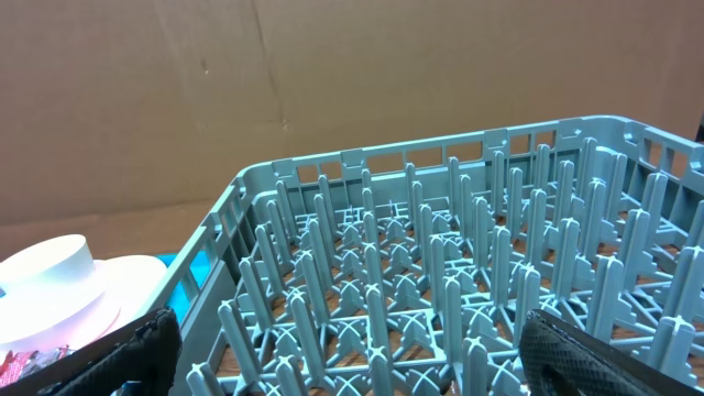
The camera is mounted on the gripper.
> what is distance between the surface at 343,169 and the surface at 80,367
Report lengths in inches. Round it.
~17 inches
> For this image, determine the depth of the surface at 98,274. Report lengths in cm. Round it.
~38 centimetres
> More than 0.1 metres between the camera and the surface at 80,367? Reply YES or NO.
NO
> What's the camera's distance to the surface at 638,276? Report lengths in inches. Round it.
~13 inches
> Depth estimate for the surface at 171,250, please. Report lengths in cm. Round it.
~52 centimetres
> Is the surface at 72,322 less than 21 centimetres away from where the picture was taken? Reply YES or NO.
NO
